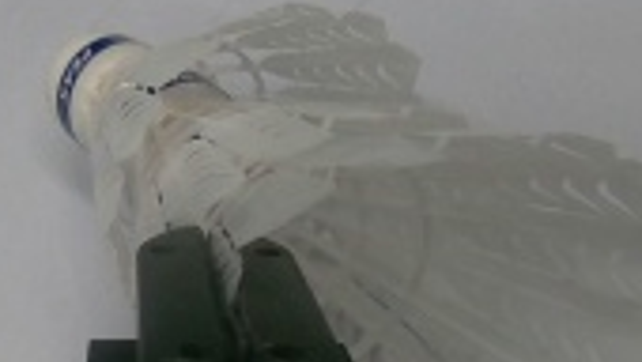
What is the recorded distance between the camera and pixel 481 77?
17.8 centimetres

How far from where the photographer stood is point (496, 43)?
0.598 feet

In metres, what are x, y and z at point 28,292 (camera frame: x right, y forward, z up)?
(-0.063, 0.169, -0.024)

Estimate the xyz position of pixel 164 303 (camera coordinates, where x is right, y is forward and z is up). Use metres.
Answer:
(-0.017, 0.089, -0.013)

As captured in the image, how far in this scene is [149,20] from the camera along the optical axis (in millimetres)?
208

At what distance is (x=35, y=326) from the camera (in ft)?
0.537

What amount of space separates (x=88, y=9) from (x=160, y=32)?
1.00 inches

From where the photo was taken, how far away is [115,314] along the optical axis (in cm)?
16.2

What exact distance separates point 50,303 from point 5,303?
0.45 inches

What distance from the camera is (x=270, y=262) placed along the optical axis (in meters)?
0.103

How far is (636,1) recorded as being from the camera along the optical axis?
181 mm

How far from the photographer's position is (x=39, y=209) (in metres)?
0.181

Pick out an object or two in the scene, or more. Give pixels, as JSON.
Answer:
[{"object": "white feathered shuttlecock", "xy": [439, 224]}]
